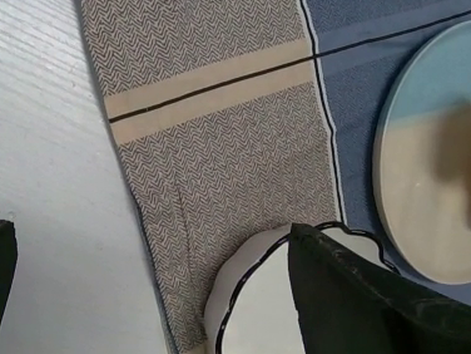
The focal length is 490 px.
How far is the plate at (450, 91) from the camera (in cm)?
37.7
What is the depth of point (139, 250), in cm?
29.8
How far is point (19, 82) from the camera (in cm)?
26.1
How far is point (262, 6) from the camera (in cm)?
30.7
